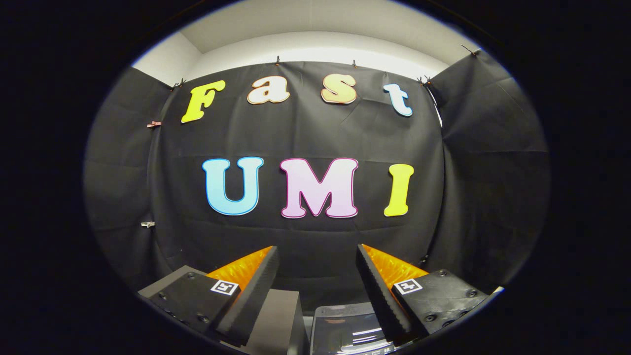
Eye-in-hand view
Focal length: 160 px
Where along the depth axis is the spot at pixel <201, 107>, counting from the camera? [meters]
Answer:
Around 0.436m
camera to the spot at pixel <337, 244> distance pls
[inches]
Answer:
Around 18.0in
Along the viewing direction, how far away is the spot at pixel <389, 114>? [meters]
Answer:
Around 0.502m
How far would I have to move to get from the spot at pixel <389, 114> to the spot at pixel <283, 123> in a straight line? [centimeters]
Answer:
Around 38.3cm
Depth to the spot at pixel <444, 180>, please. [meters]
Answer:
Around 0.501m
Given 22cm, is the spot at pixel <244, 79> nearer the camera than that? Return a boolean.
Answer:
False
